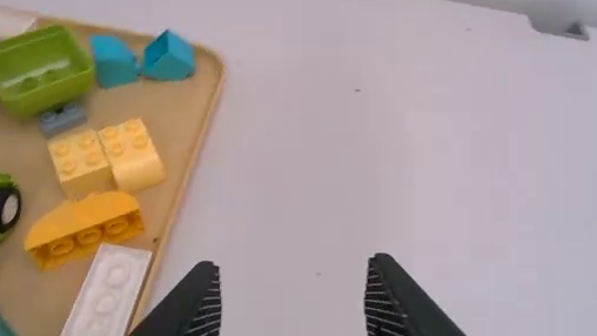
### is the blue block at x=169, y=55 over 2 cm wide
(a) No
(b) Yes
b

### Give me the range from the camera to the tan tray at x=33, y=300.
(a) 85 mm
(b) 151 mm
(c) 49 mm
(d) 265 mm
d

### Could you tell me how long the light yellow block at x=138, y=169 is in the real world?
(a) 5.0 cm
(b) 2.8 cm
a

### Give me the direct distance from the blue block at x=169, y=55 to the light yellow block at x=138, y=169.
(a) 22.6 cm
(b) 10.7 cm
b

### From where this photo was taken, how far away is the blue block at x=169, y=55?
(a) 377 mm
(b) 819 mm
a

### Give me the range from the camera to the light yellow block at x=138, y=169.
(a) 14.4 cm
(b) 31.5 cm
b

